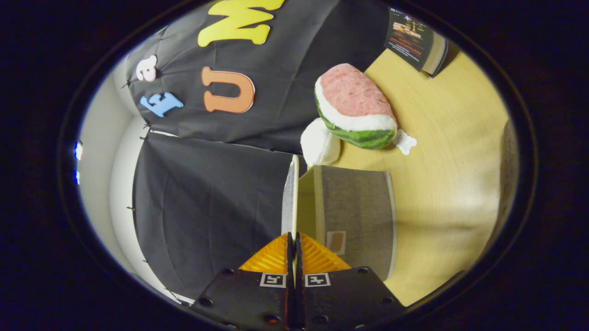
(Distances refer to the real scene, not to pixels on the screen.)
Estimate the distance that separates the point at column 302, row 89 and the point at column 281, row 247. The distance is about 26.8 inches.
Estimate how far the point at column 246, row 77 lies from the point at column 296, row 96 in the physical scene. ~10.5 inches
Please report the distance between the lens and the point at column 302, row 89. It's 23.0 inches away.
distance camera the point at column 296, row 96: Estimated at 24.8 inches.
